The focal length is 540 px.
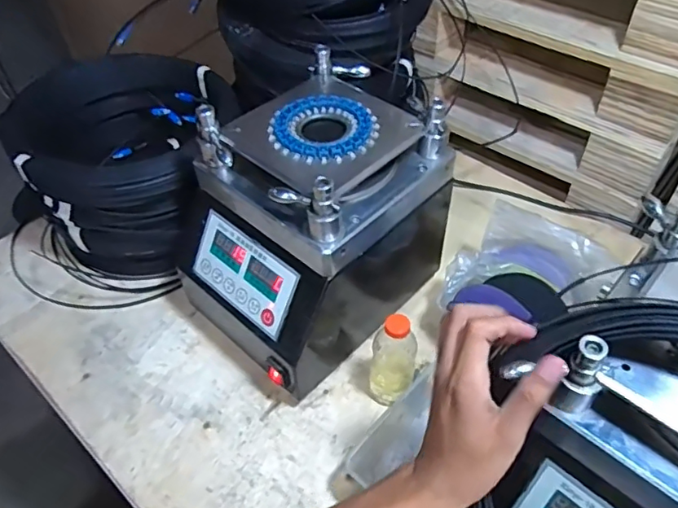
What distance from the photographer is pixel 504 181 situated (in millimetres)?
963

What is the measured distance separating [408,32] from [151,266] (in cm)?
55.4

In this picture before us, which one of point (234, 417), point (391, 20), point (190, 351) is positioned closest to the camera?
point (234, 417)

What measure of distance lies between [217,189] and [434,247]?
0.303 meters

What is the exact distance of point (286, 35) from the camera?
0.860m

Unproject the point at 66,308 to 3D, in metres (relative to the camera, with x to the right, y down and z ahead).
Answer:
(-0.386, 0.078, 0.784)

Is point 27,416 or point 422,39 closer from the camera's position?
point 422,39

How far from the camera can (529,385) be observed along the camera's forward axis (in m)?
0.363

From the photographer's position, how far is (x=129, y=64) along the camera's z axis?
2.770ft

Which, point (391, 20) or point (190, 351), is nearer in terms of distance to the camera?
point (190, 351)

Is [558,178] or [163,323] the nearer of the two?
[163,323]

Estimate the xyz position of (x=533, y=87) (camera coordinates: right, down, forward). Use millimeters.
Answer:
(354, -304, 977)

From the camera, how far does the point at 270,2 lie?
2.691 feet

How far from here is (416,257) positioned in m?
0.841

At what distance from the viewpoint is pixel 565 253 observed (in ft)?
2.074

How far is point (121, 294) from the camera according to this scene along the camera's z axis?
0.801 metres

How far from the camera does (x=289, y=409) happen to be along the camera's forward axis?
673 mm

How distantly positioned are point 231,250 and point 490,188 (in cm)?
47.9

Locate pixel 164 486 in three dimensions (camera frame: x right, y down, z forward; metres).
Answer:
(-0.195, 0.260, 0.615)

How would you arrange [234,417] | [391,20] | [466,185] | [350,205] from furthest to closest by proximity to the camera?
[466,185] > [391,20] > [234,417] > [350,205]

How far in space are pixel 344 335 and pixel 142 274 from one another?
0.313 meters

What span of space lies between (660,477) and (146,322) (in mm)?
635

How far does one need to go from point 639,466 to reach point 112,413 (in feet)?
1.890
